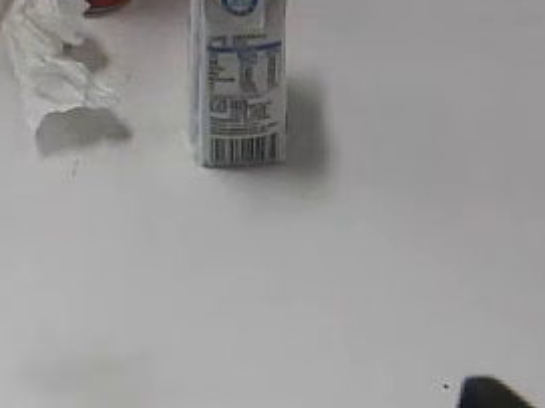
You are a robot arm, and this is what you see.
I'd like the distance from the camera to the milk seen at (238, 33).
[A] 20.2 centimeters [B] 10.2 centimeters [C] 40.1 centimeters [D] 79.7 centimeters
C
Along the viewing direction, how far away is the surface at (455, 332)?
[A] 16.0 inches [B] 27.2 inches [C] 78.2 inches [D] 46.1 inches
A
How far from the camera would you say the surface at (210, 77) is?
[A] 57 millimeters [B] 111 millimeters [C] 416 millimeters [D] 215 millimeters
C
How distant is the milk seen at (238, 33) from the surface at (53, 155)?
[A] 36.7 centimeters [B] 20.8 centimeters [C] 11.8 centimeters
C
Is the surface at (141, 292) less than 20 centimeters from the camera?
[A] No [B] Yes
A
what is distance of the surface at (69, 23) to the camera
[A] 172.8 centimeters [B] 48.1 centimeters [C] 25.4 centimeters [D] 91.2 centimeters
B
